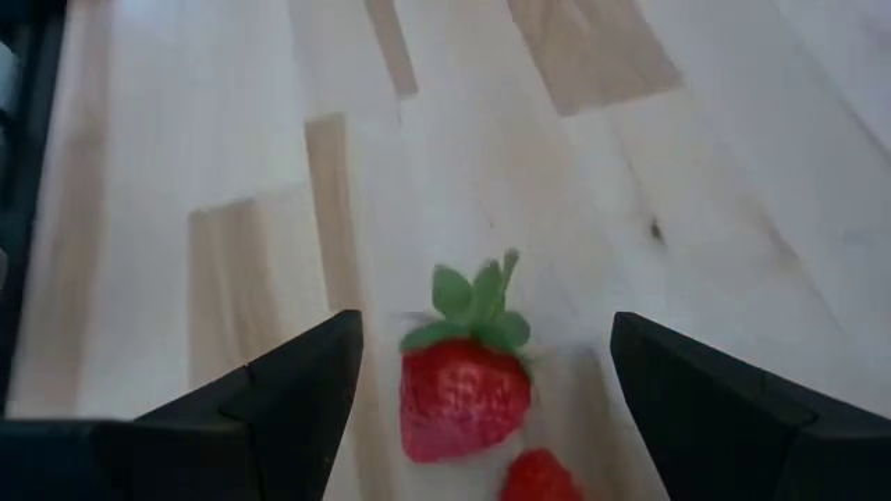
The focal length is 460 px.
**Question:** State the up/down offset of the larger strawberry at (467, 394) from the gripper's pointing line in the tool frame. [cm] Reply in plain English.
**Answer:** I'd say 0.7 cm down.

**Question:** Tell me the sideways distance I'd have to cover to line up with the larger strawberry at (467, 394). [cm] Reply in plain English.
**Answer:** 0.7 cm to the left, more or less.

